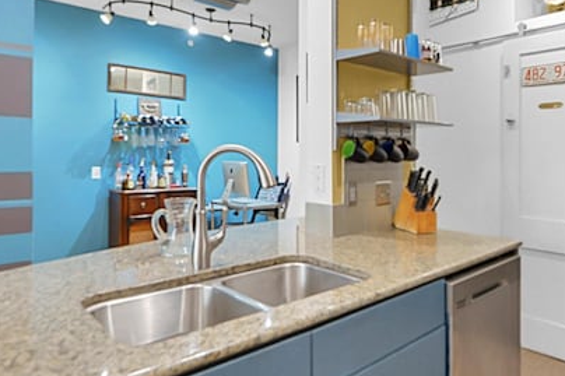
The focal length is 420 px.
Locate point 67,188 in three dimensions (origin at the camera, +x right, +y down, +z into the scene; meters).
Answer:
(-2.41, -0.01, 5.11)

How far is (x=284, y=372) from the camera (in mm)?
985

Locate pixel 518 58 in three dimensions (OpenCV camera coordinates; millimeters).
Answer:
(1634, -901, 2725)

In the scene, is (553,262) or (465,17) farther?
(465,17)

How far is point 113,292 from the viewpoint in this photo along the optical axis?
4.10ft

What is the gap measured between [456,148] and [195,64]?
156 inches

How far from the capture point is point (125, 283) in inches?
52.3

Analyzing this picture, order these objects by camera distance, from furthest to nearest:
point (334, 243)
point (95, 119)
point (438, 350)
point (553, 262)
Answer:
1. point (95, 119)
2. point (553, 262)
3. point (334, 243)
4. point (438, 350)

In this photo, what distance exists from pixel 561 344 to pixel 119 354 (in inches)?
112

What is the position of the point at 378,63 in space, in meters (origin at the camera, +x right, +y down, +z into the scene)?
(0.49, -0.63, 2.08)

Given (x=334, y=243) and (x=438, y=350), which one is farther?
(x=334, y=243)

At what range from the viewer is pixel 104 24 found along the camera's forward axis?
204 inches

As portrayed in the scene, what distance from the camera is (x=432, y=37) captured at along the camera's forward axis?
11.1ft

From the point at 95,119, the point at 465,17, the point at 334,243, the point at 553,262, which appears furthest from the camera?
the point at 95,119

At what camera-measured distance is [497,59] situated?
2.89 metres

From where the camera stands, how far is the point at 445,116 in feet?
10.7

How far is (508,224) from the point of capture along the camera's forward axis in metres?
2.86

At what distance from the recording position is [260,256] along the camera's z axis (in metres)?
1.63

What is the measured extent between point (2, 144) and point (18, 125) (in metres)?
0.17

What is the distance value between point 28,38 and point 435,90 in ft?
9.90

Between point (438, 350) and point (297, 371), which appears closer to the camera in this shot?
point (297, 371)

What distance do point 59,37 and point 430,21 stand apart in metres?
4.03

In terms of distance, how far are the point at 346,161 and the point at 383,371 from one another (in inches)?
41.9
